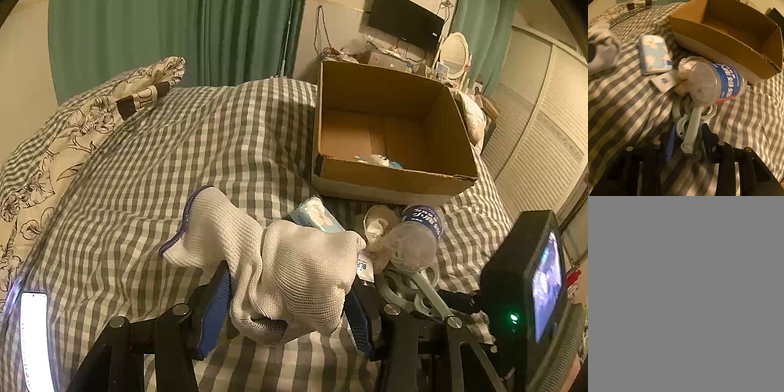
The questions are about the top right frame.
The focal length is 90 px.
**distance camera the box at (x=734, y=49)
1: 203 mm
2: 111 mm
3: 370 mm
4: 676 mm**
2: 111 mm

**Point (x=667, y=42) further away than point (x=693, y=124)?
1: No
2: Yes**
2: Yes

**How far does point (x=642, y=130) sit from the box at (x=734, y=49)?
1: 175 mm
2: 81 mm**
1: 175 mm

